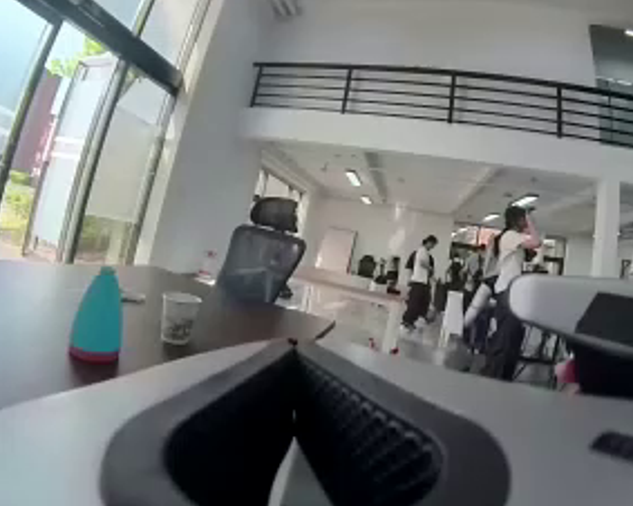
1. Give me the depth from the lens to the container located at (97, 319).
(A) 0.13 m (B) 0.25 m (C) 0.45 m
(C) 0.45 m
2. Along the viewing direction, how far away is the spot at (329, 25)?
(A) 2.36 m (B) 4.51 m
(B) 4.51 m
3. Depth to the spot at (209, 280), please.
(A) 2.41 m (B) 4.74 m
(B) 4.74 m
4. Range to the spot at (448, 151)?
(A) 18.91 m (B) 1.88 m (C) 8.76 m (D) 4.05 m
(D) 4.05 m
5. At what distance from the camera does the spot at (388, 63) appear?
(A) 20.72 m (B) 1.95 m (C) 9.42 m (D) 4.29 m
(D) 4.29 m
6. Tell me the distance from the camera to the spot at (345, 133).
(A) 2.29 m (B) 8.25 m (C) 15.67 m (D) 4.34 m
(D) 4.34 m
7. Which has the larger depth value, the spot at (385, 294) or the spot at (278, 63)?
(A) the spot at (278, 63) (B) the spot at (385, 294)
(A) the spot at (278, 63)
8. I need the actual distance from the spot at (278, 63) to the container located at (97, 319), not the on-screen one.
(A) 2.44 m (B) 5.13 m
(B) 5.13 m
